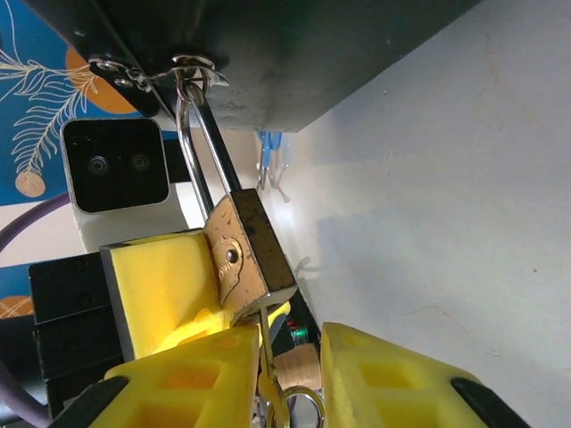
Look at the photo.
* **3D distance between the key seen at <265, 342> and the padlock seen at <248, 259>:** 0.03 metres
* **the point at <124, 134> depth estimate:** 0.16 metres
* **distance the point at <124, 134> to the point at <48, 180>:** 0.64 metres
* **far object the point at <283, 169> vs the key seen at <265, 342>:** the point at <283, 169>
